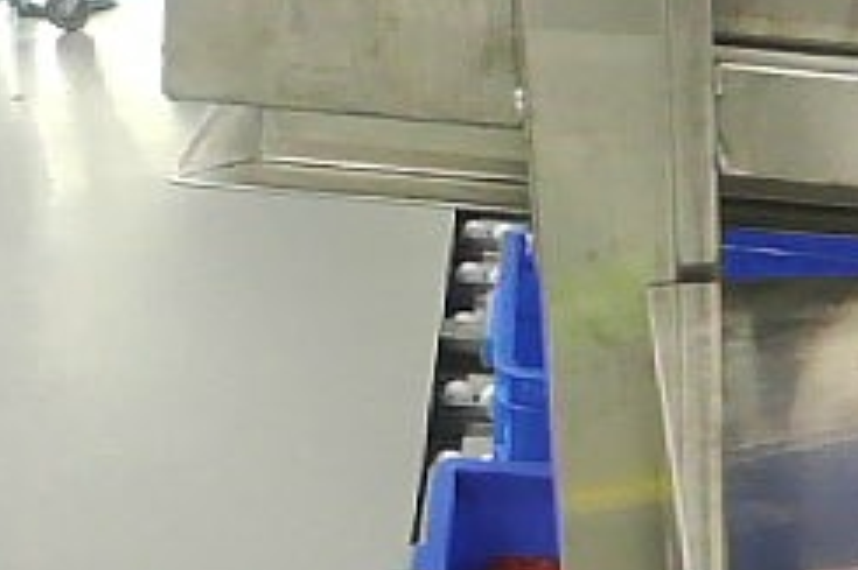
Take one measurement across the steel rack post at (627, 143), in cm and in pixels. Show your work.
Real size ~ 6.1 cm
Opposite edges: (529, 149), (711, 139)
Size in pixels = sqrt((711 - 529)**2 + (149 - 139)**2) = 182 px
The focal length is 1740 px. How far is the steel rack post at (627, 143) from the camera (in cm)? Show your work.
Depth = focal length * real size / size in pixels = 1740 * 6.1 / 182 = 58.3 cm
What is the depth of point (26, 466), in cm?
224.8
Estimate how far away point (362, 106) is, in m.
0.61
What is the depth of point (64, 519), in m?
2.11
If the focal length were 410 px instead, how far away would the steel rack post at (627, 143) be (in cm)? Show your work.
Depth = focal length * real size / size in pixels = 410 * 6.1 / 182 = 13.7 cm
